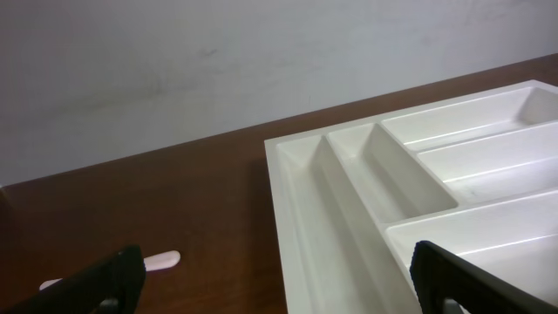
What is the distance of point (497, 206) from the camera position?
249 millimetres

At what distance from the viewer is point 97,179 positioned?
552 mm

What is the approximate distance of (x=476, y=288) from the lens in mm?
66

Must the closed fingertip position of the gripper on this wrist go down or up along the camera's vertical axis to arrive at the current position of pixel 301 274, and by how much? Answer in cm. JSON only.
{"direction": "down", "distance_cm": 6.0}

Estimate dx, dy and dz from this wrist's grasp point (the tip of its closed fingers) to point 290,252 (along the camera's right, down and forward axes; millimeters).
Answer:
(10, 50, 154)

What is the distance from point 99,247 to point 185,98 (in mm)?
322

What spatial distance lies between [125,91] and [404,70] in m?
0.589

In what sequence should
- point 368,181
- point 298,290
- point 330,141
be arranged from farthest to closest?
1. point 330,141
2. point 368,181
3. point 298,290

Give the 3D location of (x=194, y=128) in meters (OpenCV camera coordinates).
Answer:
(-0.186, -0.064, 0.617)

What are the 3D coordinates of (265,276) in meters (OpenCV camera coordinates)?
(-0.015, 0.122, 0.291)

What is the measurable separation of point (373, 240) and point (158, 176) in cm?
40.0

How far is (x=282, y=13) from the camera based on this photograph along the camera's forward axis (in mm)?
538

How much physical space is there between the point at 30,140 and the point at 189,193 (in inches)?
16.06

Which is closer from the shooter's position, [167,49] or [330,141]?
[330,141]

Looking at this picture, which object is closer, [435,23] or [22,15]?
[22,15]

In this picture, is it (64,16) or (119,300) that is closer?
(119,300)

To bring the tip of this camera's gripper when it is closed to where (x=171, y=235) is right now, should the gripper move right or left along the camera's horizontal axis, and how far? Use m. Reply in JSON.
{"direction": "left", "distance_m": 0.142}

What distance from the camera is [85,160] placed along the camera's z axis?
61.6 cm

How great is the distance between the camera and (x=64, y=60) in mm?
525

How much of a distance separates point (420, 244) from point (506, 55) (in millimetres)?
765

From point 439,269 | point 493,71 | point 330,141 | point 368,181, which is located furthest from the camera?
point 493,71

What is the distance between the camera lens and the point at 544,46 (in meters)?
0.638

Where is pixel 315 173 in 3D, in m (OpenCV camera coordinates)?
(0.052, 0.023, 0.426)

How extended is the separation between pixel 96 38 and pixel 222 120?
27.4cm

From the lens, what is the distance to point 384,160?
1.312 ft

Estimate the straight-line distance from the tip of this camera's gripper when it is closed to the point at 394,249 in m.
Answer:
0.167

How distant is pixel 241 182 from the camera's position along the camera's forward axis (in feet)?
1.458
